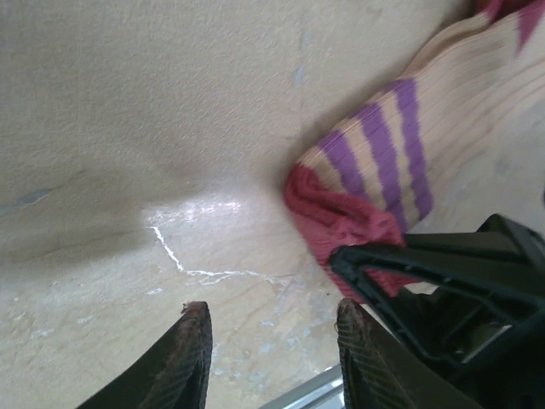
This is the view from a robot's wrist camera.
From the viewpoint of this photo, the surface at x=524, y=205 is 31.1 cm away.
Seen from the camera, the surface at x=504, y=145 lies at a depth of 24.3 cm.
The camera sees the surface at x=318, y=27 at a depth of 12.2 cm.
The surface at x=233, y=114 has a depth from the camera of 11.6 cm.
Of the surface at x=146, y=54 and the surface at x=459, y=49, nearest the camera position is the surface at x=146, y=54.
The surface at x=24, y=57 is at a depth of 8.0 cm.
As the crow flies, the surface at x=459, y=49 to the surface at x=504, y=145 is 12.0 cm.
The actual distance between the surface at x=318, y=27 and the surface at x=24, y=57 is close to 9.3 cm.
